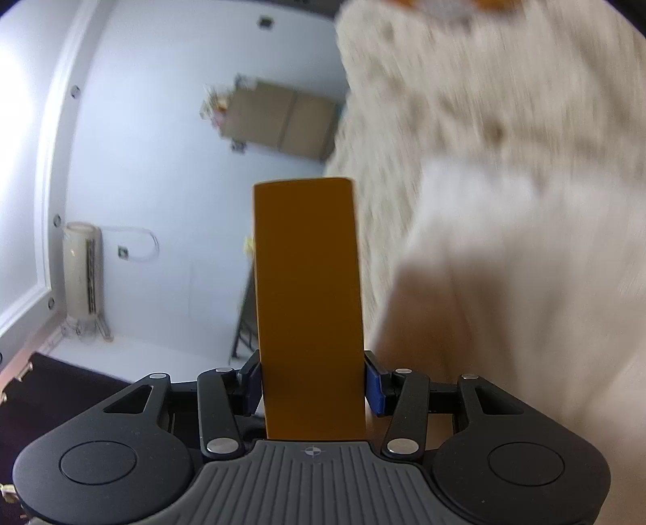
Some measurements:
camera distance the spot at pixel x=135, y=179 minus the spot at pixel x=542, y=384 ... 5.8 ft.
camera range to the spot at pixel x=147, y=185 ... 6.2 ft.
farther item, the spot at pixel x=164, y=320 vs the spot at pixel x=147, y=202 ... The spot at pixel x=164, y=320.
the spot at pixel x=220, y=147 range from camera ... 6.0 ft.
the spot at pixel x=84, y=256 distance to camera ... 6.4 ft.
the spot at pixel x=220, y=147 distance from the spot at pixel x=147, y=202 ... 2.3 ft.
